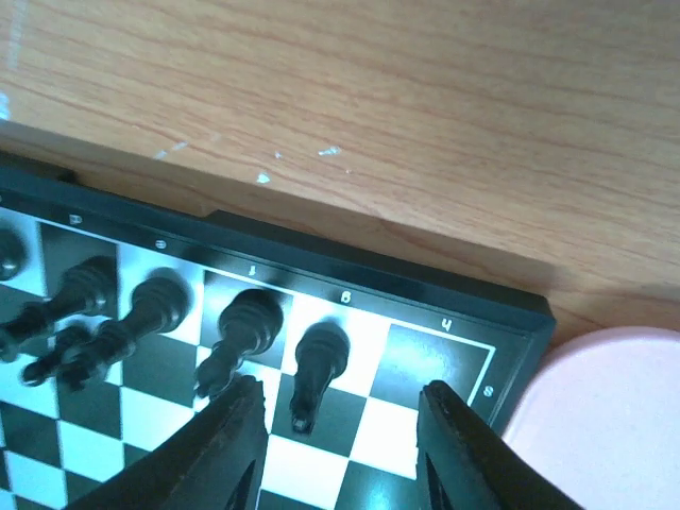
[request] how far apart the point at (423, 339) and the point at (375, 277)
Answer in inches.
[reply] 1.0 in
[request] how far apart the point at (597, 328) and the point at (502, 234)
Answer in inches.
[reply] 1.8 in
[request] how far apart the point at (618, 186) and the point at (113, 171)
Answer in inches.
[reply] 6.5 in
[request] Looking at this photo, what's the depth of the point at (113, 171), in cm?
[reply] 14.9 cm
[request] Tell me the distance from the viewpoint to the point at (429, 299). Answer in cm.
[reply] 12.5 cm
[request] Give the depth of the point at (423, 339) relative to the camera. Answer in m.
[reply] 0.130 m
